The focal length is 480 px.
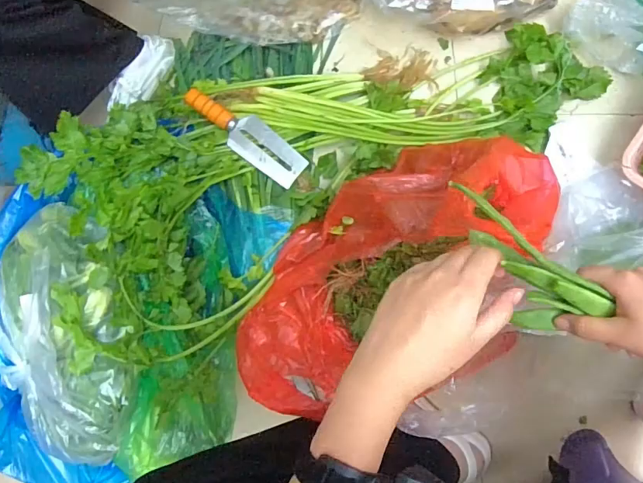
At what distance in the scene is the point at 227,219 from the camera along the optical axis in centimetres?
75.0

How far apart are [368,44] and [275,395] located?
0.56 m

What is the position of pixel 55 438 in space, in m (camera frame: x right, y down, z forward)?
(-0.436, 0.260, 0.617)

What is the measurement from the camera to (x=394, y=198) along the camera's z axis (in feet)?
1.80

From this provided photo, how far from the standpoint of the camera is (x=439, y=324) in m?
0.29

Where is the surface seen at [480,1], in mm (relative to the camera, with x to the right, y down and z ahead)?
(182, -335, 567)

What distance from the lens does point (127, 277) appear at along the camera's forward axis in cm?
64.2

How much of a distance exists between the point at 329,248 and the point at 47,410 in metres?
0.49

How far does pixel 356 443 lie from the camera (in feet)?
0.94

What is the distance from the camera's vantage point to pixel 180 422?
0.61 m

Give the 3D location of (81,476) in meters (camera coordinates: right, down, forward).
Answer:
(-0.452, 0.361, 0.696)

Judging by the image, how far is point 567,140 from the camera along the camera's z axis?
0.61 meters

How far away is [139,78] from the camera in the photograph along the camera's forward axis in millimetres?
855

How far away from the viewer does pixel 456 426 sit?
16.98 inches

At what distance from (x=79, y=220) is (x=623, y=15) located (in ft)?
2.60
